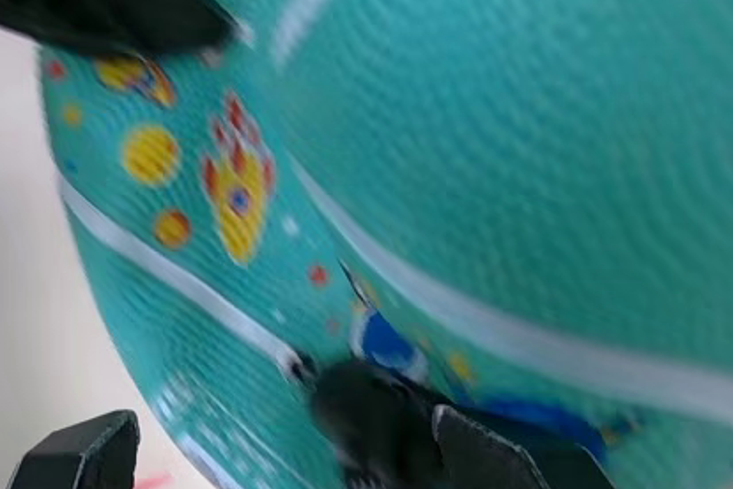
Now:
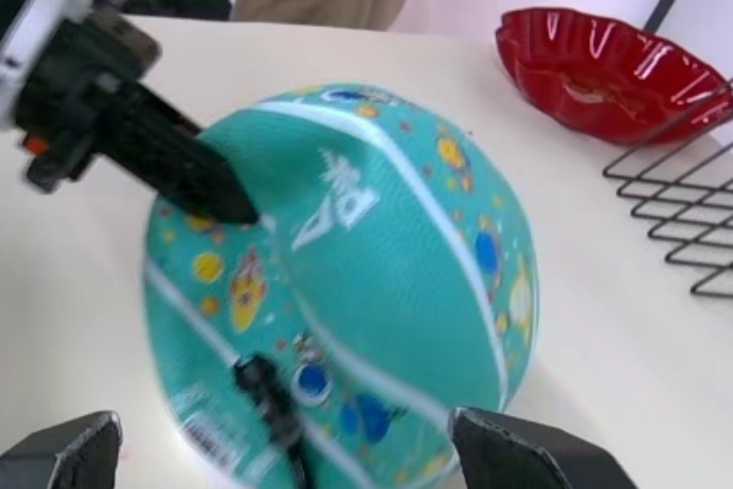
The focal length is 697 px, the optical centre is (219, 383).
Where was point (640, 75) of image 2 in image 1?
out of view
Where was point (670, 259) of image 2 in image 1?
out of view
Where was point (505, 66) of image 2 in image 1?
out of view
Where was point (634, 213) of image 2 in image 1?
out of view
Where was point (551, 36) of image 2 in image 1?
out of view
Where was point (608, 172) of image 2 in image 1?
out of view
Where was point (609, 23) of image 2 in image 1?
out of view
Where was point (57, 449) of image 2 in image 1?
on the gripper
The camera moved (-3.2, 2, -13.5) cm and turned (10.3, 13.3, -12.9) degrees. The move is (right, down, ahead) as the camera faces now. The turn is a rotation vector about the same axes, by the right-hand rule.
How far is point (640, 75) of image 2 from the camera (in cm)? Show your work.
Same point in image 1: out of view, so can't triangulate
Depth by eye ≈ 71.8 cm
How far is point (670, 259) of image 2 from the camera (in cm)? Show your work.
Same point in image 1: out of view, so can't triangulate
Depth by eye ≈ 51.1 cm
